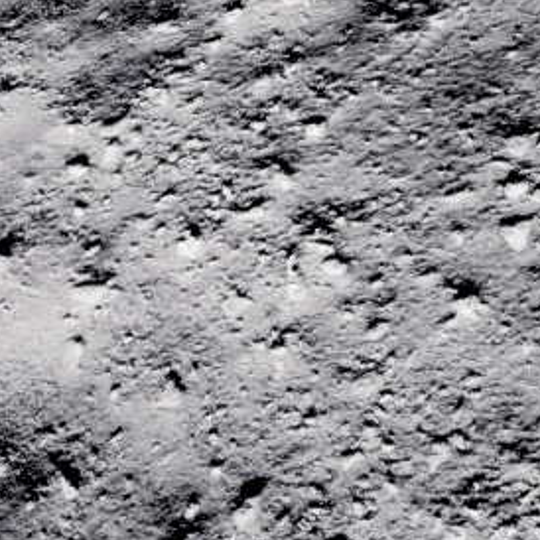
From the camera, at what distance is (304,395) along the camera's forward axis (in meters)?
1.70

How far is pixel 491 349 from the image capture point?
4.97 feet

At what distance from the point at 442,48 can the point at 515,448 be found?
122 cm

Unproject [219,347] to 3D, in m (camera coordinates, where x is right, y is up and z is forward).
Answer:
(-0.13, -0.21, 1.87)

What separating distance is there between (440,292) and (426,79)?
72 cm

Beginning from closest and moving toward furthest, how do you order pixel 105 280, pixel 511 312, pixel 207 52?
pixel 511 312
pixel 105 280
pixel 207 52

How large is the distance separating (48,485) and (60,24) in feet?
6.38

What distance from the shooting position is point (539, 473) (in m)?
1.37

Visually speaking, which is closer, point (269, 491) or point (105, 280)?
point (269, 491)

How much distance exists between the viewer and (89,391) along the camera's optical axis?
79.2 inches

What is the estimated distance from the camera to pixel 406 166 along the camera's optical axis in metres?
1.82

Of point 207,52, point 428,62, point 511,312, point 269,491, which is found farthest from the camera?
point 207,52

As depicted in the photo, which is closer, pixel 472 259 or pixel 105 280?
pixel 472 259

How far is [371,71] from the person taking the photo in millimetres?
2004

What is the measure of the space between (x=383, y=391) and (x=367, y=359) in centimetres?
9

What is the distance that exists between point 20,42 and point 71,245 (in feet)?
4.01

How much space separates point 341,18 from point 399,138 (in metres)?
0.59

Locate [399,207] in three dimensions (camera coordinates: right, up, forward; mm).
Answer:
(378, 185, 1781)

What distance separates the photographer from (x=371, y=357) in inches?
64.9

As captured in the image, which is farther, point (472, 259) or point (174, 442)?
point (174, 442)

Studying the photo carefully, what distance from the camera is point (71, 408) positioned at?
2.01 m

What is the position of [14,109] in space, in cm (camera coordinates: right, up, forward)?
(-106, 69, 271)

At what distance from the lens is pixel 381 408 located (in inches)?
62.5
